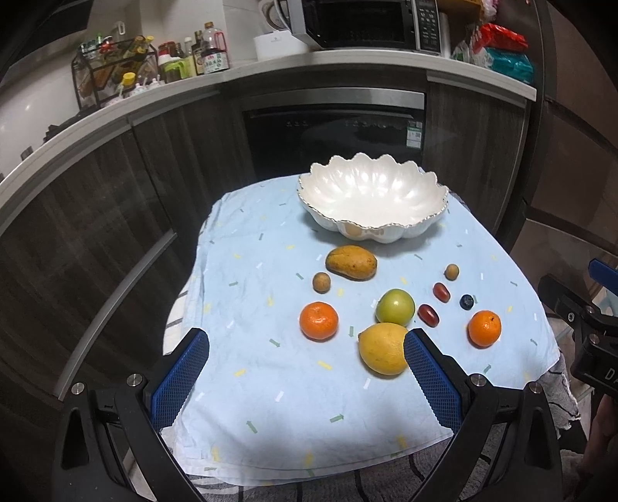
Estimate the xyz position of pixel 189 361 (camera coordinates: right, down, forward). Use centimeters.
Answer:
(-4.8, 4.0, 8.4)

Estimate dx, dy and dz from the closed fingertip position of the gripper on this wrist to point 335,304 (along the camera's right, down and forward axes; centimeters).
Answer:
(4.0, 2.1, 18.2)

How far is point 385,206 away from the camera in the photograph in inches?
17.89

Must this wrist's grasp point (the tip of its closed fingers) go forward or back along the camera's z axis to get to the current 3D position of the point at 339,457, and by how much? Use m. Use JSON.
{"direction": "forward", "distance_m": 0.046}

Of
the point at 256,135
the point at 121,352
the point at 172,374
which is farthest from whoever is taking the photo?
the point at 256,135

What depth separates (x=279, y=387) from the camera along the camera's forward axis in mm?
238

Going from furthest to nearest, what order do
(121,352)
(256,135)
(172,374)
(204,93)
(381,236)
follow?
(256,135), (204,93), (121,352), (381,236), (172,374)

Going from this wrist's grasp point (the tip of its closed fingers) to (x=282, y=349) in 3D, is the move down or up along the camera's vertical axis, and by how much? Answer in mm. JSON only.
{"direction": "down", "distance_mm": 68}

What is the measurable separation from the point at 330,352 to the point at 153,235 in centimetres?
54.4

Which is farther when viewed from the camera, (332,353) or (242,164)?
(242,164)

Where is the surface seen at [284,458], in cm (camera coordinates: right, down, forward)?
(-2.2, 19.5, 17.9)

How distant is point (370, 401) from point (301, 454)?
91 mm

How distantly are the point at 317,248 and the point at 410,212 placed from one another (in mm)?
206

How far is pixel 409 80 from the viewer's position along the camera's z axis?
451 millimetres

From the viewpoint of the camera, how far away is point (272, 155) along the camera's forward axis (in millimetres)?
777

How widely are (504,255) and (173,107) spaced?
32.93 inches

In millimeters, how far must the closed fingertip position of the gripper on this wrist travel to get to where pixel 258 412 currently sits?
161

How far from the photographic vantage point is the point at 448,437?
0.542ft

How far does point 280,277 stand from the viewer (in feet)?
1.175

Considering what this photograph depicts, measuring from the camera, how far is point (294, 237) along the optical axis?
0.422 m

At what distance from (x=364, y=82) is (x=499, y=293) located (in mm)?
601

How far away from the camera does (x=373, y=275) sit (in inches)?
13.44

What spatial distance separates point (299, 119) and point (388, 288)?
0.600 meters

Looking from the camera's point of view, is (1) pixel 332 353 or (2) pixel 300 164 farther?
(2) pixel 300 164

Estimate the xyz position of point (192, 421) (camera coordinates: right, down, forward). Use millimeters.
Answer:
(-129, 181, 206)

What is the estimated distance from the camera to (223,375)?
0.821 ft
